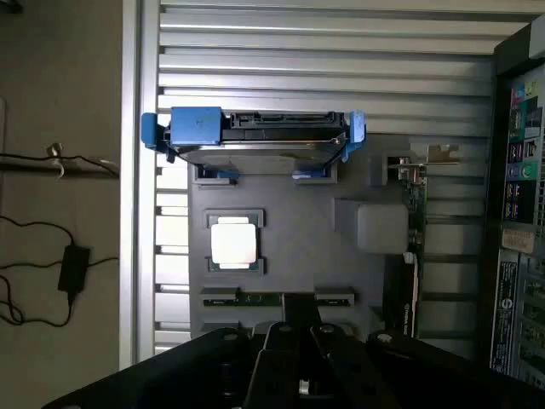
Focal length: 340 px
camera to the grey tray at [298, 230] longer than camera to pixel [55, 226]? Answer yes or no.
No.

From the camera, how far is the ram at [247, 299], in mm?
326 millimetres.

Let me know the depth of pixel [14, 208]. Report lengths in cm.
119.0 centimetres.

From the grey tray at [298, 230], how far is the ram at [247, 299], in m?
0.083 metres.

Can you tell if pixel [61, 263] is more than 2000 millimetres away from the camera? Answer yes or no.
No.

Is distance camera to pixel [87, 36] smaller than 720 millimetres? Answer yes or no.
No.

